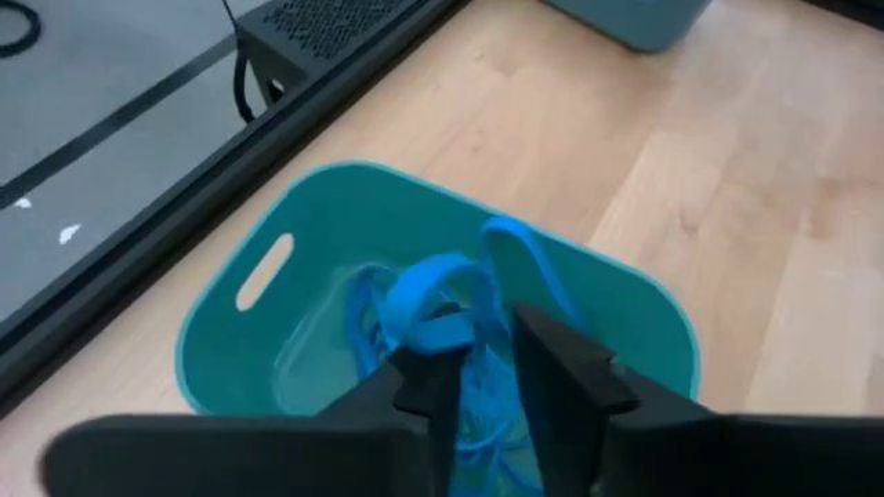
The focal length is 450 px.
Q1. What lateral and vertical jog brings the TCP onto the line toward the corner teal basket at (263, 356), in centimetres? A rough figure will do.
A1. 8 cm to the left and 4 cm down.

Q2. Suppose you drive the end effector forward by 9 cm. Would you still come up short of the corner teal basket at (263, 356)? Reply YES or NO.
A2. NO.

